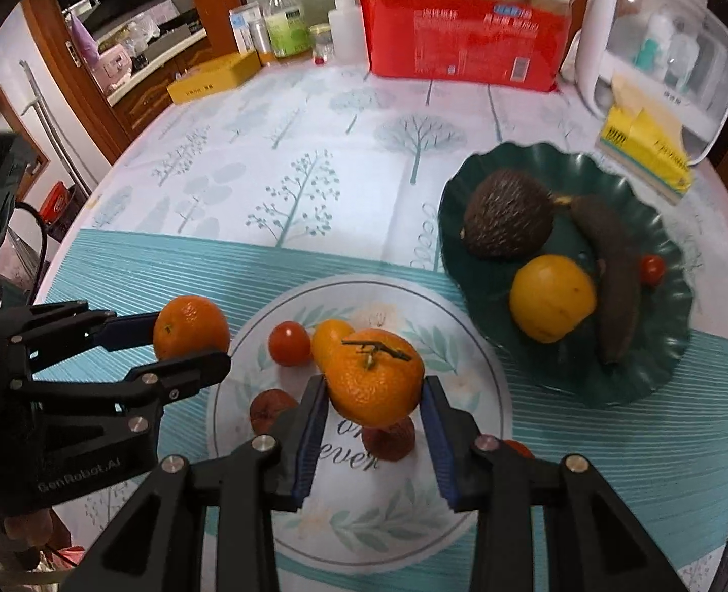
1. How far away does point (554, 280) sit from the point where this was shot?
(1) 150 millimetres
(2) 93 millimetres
(1) 150 millimetres
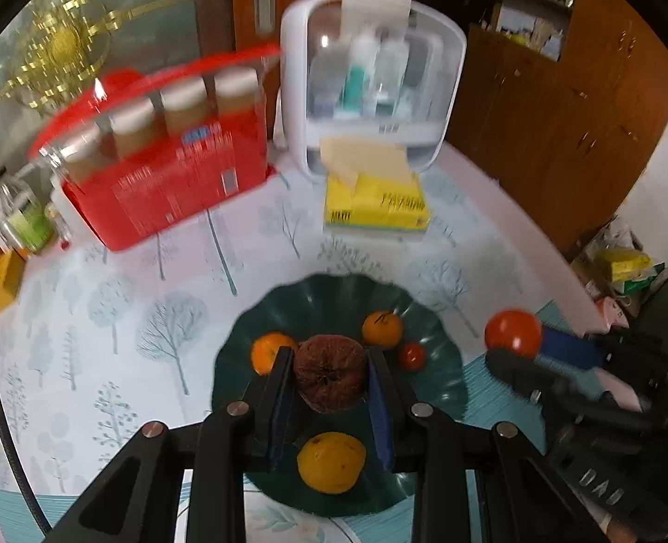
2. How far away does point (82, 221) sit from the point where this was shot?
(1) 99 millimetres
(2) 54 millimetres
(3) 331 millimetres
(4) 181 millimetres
(3) 331 millimetres
